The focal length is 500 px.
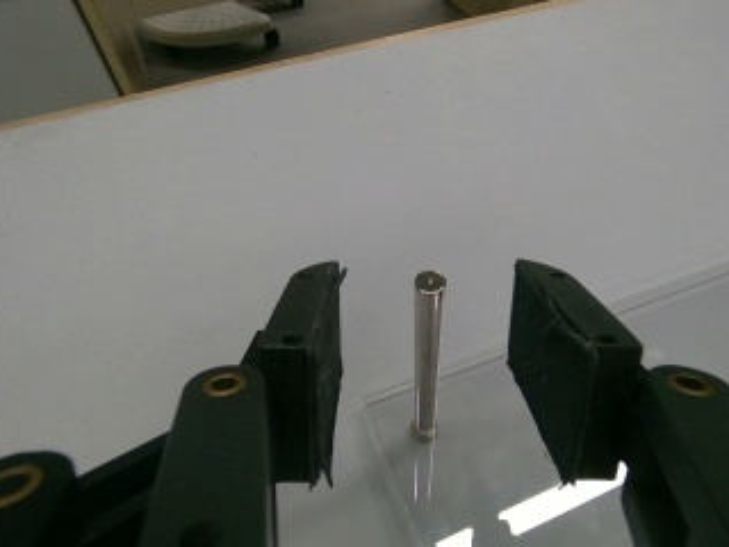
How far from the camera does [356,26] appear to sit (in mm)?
1740

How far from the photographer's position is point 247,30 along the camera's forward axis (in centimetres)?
158.8

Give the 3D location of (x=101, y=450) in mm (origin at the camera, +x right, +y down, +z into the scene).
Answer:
(-80, 53, 151)

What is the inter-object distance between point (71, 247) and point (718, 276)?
256 mm

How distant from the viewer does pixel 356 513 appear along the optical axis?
0.133 m

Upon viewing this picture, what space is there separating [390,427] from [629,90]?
22.8cm

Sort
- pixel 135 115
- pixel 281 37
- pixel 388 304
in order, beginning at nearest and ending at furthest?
pixel 388 304 → pixel 135 115 → pixel 281 37

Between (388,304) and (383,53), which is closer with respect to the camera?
(388,304)

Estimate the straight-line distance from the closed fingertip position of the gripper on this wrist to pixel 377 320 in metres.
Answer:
0.063

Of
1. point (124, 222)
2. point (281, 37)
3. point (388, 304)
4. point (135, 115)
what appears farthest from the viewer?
point (281, 37)

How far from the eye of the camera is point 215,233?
211mm

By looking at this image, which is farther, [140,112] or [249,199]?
[140,112]

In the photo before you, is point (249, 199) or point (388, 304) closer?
point (388, 304)

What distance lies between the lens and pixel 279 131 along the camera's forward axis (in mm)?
258

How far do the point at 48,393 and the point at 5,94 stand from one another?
1244mm

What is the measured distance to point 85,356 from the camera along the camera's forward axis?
0.570 feet

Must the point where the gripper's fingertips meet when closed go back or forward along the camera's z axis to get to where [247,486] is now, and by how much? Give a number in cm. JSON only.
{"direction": "back", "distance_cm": 6.0}

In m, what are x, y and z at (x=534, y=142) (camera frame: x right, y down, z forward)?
(0.082, -0.063, 0.236)

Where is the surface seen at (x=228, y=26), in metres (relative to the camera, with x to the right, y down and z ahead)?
(-0.426, -0.777, 1.558)

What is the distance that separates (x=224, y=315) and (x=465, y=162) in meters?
0.128

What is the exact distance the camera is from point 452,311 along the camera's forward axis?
17.5 centimetres

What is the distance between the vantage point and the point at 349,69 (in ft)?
0.975

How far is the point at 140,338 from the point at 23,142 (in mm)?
166

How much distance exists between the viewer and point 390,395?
15.5cm

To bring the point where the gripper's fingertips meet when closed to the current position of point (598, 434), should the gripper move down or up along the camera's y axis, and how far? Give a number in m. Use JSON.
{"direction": "down", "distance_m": 0.017}

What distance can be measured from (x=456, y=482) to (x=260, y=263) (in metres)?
0.110

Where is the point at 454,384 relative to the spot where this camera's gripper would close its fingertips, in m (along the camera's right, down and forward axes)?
(0.016, 0.028, 0.043)
